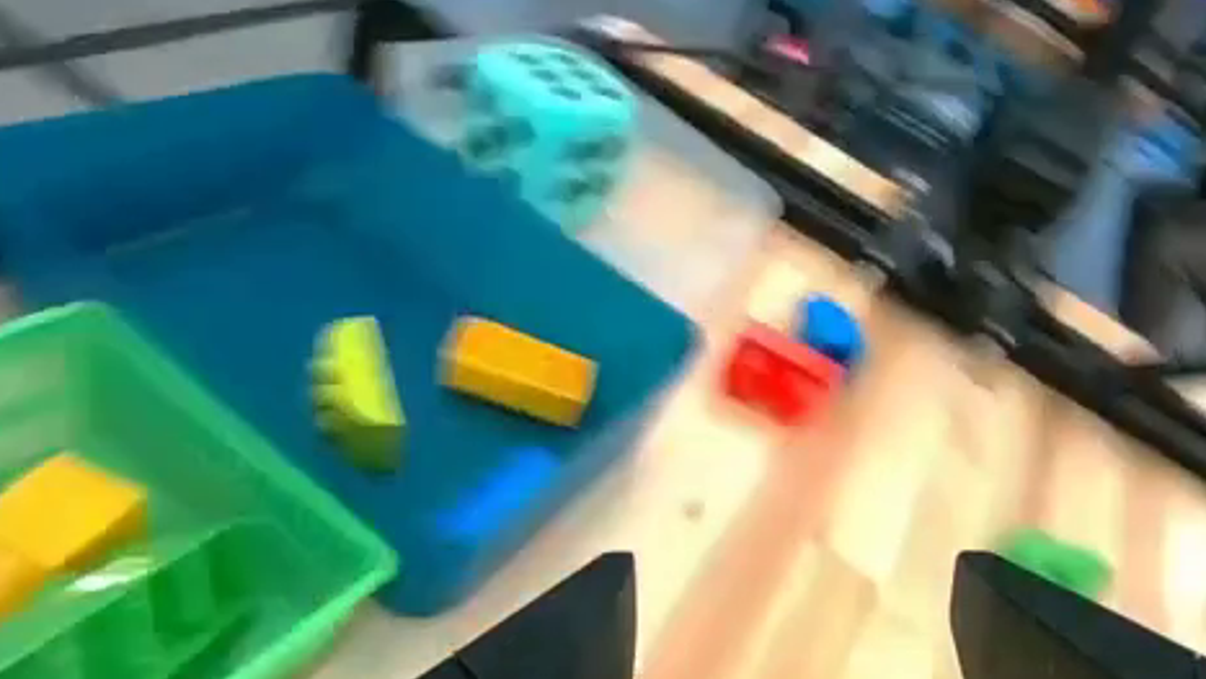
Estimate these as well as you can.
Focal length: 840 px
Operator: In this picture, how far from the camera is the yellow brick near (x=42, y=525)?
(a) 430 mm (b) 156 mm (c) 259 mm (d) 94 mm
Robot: c
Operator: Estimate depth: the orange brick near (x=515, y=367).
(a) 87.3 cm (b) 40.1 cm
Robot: b
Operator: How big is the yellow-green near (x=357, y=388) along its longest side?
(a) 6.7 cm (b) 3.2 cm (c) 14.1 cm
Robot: a
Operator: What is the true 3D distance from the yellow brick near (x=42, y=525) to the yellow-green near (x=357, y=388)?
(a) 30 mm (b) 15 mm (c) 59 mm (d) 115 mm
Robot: d
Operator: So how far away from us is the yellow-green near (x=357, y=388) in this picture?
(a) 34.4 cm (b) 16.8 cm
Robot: a
